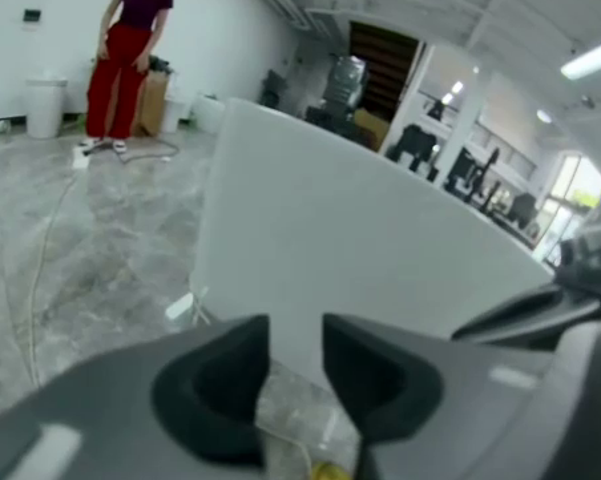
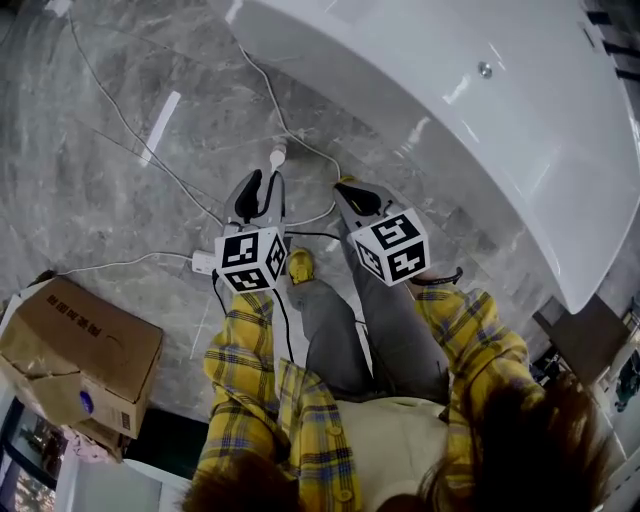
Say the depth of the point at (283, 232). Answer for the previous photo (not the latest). Around 35.8 cm
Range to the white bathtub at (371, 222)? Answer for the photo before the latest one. Around 29.2 cm
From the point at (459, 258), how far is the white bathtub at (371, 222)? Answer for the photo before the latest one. Around 14.7 cm
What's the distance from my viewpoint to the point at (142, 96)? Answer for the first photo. Around 121.7 cm
